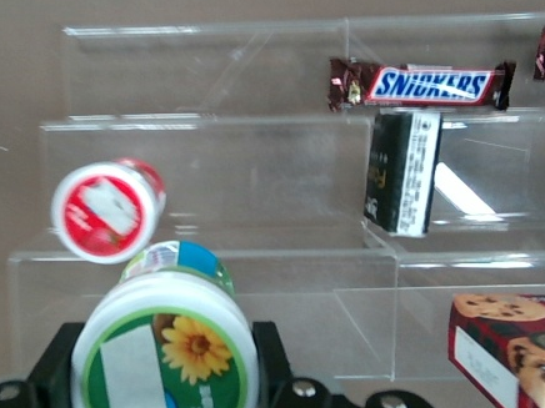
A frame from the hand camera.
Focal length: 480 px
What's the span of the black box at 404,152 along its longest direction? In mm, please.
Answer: ~72 mm.
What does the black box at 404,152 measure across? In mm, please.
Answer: ~42 mm.
